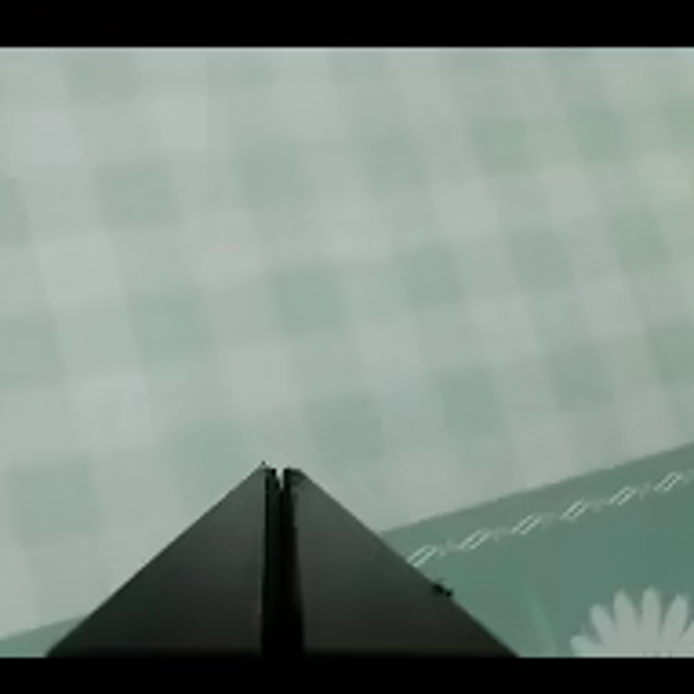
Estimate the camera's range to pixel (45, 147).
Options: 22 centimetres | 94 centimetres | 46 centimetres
46 centimetres
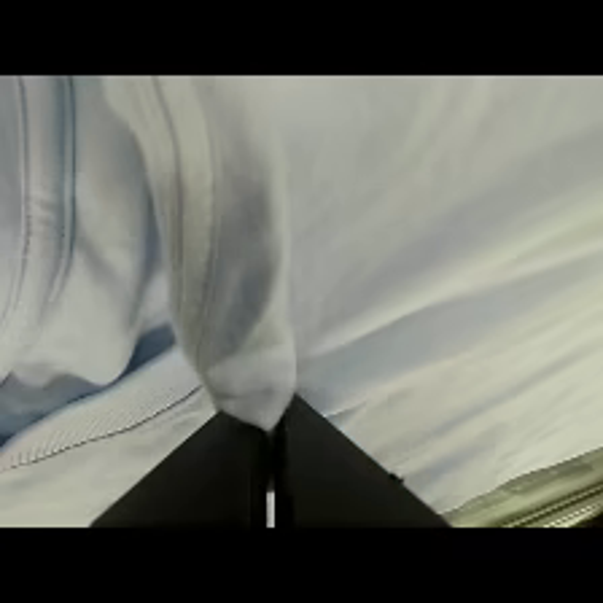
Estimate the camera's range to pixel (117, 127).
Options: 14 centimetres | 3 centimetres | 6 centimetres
14 centimetres
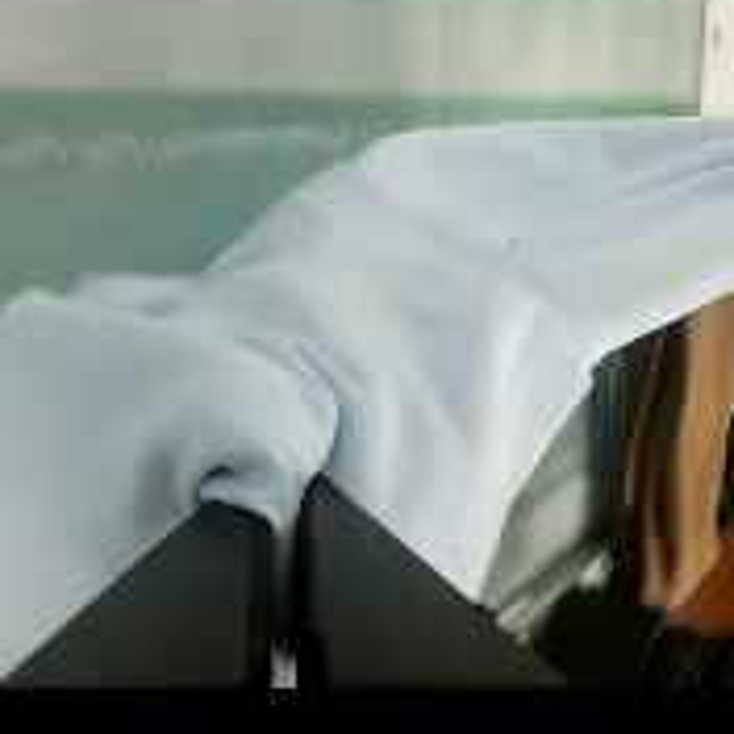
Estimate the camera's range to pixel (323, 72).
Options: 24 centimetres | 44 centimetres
44 centimetres
